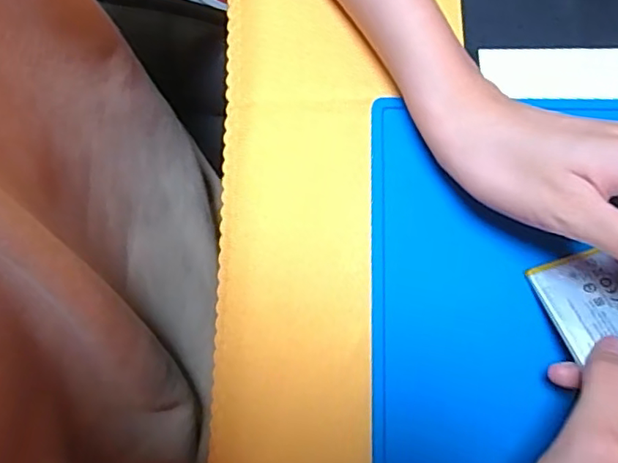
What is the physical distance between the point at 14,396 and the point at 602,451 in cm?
25.7

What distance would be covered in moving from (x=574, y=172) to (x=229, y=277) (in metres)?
0.168

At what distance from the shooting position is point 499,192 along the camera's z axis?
236 millimetres

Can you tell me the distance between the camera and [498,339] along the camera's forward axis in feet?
0.905

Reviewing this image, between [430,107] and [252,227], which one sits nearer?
[430,107]

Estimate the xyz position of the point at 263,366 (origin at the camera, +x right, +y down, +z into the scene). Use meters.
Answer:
(-0.021, 0.064, 0.279)

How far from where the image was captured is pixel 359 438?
273mm

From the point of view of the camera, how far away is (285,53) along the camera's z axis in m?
0.307

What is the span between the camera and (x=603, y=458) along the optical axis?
0.190 meters

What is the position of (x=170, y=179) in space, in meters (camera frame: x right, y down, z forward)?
(-0.091, -0.035, 0.393)

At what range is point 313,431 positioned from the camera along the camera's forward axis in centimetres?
27.4

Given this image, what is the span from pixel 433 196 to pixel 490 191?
5.2cm

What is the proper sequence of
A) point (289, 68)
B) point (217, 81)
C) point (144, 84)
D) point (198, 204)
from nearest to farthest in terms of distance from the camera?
point (289, 68), point (144, 84), point (198, 204), point (217, 81)

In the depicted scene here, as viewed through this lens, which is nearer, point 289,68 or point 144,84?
point 289,68

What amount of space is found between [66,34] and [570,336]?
0.927ft

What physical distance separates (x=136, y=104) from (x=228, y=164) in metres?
0.097

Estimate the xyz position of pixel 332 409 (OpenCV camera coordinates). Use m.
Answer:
(0.012, 0.084, 0.275)

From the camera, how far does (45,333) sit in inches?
11.73

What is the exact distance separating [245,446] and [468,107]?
0.185 metres

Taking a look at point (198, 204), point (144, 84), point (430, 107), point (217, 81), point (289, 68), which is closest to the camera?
point (430, 107)

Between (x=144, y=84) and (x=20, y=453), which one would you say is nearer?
(x=20, y=453)

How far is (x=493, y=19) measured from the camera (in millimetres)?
301

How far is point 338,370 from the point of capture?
276mm
